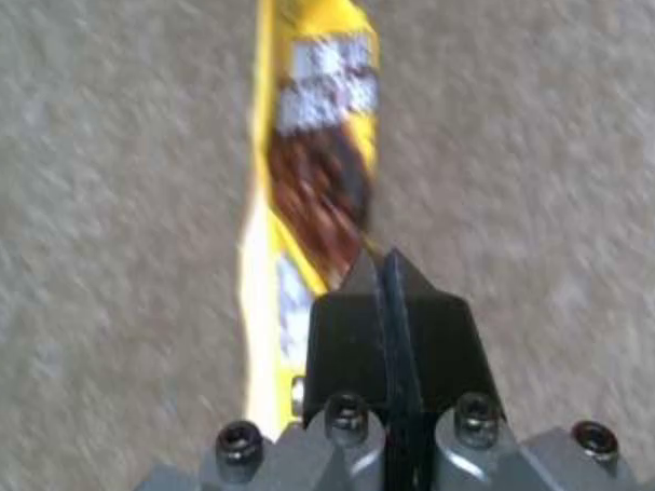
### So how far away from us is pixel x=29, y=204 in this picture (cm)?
approx. 19.5 centimeters

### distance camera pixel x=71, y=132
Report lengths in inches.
approx. 8.0 inches

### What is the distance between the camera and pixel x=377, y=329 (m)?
approx. 0.118 meters

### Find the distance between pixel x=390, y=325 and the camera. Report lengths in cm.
approx. 12.2 centimeters

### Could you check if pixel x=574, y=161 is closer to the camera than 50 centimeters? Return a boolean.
true

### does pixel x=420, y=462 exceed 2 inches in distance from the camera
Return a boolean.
true

